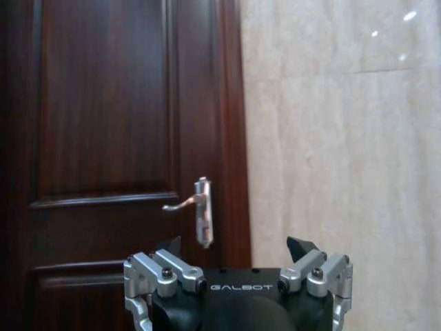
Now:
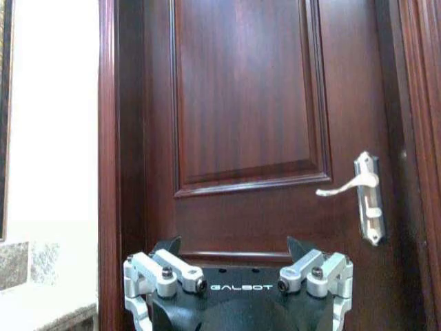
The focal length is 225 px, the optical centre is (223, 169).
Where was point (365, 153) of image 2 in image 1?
[203, 177]
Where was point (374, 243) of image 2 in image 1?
[205, 247]
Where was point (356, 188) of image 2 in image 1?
[194, 204]
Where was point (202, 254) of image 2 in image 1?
[61, 266]
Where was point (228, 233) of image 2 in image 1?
[88, 244]
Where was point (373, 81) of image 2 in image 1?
[211, 123]
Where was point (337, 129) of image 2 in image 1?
[185, 157]
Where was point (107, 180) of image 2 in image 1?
out of view
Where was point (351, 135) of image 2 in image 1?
[195, 163]
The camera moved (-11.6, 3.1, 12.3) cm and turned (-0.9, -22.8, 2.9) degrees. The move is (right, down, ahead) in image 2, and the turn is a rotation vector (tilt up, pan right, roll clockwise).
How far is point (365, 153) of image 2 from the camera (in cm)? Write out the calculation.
Match in image 1: (203, 177)
Lens distortion: small
With the camera's turn undone = (203, 177) rotated by (0.9, 22.8, -2.9) degrees = (295, 172)
Disparity in x = 295 − 365 = -70 px
Pixels from centre = 295 − 223 = 72 px
Depth = (focal length × move right − pixels from centre × move ahead) / disparity = (225 × (-11.6) − 72 × 12.3) / (-70) = (-2610 − 885.6) / (-70) = -3495.6 / (-70) = 49.9 cm
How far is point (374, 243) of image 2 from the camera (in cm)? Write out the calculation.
Match in image 1: (205, 247)
Lens distortion: small, but non-square pixels can throw off triangulation
Depth by eye ≈ 47.0 cm
